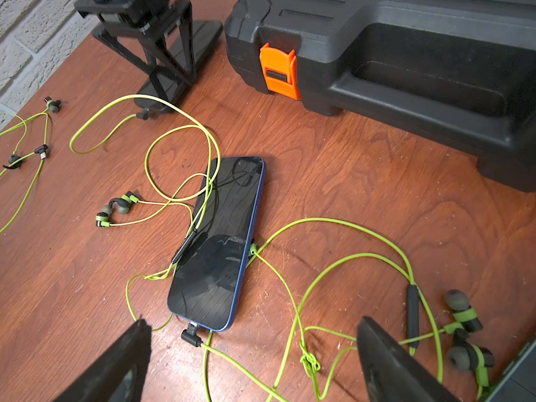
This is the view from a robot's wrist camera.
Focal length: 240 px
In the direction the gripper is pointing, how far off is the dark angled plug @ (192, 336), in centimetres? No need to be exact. 6
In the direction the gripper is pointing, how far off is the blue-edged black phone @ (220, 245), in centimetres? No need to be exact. 11
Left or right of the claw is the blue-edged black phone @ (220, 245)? left
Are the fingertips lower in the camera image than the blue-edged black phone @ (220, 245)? yes
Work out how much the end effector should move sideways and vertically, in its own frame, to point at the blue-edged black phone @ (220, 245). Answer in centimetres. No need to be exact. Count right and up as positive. [-3, -4]
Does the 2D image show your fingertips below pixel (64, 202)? yes
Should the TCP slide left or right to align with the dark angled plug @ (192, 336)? left
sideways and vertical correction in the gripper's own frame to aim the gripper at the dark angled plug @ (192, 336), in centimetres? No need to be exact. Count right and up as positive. [-5, -9]
